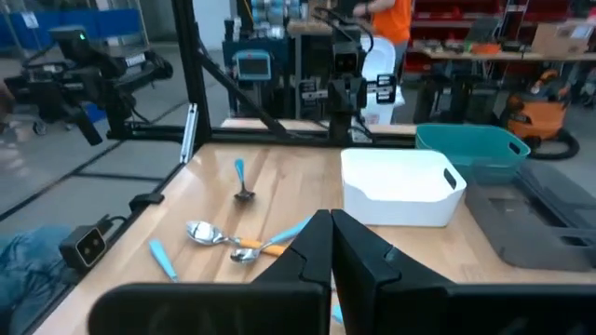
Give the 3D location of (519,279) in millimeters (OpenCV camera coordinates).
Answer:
(301, 152, 410)

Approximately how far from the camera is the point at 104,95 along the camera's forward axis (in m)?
0.72

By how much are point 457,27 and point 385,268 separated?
4.50 meters

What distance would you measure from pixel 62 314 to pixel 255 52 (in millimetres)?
2500

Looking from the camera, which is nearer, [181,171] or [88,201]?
[181,171]

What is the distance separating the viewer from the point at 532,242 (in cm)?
39.9

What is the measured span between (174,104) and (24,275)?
3.50 m

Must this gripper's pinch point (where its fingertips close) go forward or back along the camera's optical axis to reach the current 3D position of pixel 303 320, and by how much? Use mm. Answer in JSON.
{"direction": "back", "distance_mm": 73}

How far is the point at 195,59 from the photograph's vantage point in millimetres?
683

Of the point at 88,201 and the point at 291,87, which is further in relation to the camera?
the point at 291,87

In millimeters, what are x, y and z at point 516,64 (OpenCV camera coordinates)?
(2205, -1065, 3047)

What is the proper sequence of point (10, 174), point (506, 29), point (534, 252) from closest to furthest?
1. point (534, 252)
2. point (10, 174)
3. point (506, 29)

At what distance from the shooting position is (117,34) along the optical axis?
163.05 inches

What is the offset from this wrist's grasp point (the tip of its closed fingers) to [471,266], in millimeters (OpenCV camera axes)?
(236, 121, 321)

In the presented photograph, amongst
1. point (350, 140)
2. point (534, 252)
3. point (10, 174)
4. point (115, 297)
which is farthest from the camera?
point (10, 174)

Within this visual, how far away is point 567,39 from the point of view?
2.41 m

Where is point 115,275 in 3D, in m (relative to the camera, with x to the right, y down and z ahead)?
(-0.255, 0.148, 0.416)

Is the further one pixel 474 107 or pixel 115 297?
pixel 474 107

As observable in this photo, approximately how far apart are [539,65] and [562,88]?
38.1 cm

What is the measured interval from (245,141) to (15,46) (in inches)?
153.95

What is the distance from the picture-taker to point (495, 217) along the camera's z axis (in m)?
0.45

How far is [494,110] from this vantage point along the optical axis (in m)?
2.89

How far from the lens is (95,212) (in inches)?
80.80

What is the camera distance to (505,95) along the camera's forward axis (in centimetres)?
304.2

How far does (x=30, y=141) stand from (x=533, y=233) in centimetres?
422.0

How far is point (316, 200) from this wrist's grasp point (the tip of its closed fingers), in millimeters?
463

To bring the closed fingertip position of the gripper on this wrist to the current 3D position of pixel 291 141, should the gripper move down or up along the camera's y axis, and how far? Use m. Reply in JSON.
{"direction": "up", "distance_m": 0.088}
